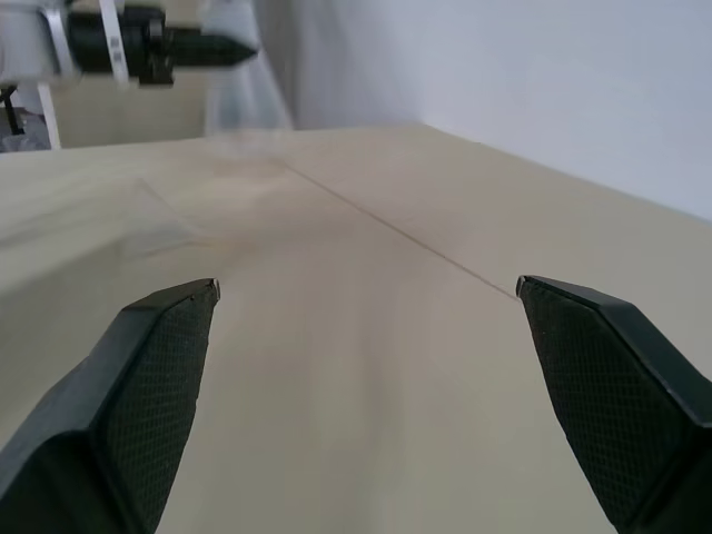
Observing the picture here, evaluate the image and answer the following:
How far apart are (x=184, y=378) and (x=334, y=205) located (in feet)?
1.475

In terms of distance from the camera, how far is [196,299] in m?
0.089

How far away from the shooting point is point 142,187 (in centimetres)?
52.5

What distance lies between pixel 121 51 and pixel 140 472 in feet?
1.153

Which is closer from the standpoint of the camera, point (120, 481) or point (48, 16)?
point (120, 481)

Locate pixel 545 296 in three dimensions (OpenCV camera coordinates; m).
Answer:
(0.041, 0.006, 0.091)

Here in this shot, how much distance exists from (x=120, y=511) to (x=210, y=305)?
0.046 m

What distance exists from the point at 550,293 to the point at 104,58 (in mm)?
361

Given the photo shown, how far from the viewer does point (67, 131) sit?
0.893 meters

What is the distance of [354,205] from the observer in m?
0.526

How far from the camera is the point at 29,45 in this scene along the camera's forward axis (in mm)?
300

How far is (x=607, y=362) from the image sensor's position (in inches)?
2.71

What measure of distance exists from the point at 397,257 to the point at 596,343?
33.8 centimetres

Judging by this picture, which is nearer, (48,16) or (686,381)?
(686,381)

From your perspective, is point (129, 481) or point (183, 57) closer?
point (129, 481)

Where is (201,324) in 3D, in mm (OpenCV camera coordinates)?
(-31, 12, 92)

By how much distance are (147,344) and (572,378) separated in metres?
0.072

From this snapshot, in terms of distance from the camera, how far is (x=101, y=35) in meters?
0.316

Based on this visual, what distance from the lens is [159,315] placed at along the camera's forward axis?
2.89 inches

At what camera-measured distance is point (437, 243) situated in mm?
443

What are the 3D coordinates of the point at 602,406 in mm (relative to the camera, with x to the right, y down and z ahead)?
(41, 23, 70)
